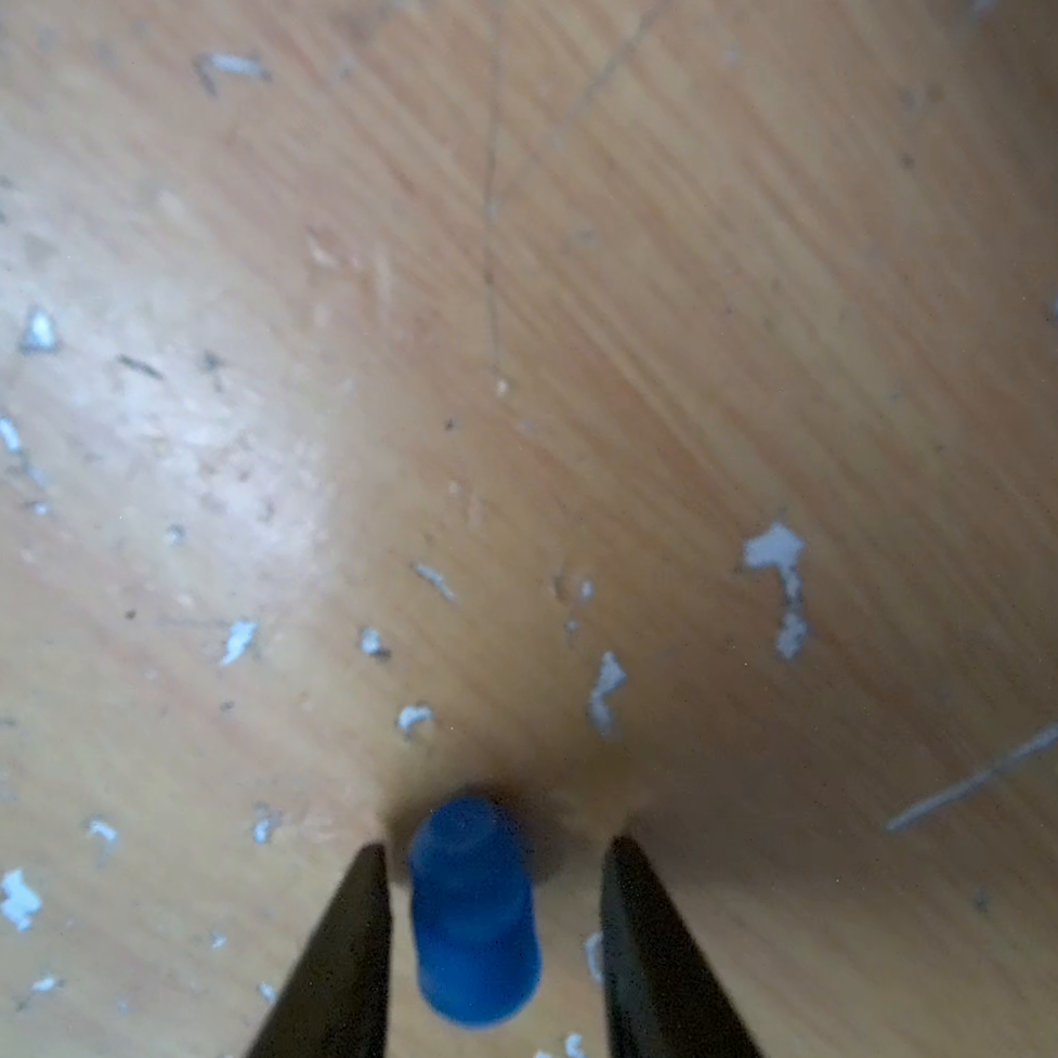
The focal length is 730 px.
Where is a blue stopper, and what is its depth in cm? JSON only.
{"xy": [477, 931], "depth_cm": 8.4}
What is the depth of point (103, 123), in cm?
6.5
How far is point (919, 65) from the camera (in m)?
0.061
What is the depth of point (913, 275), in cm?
6.7
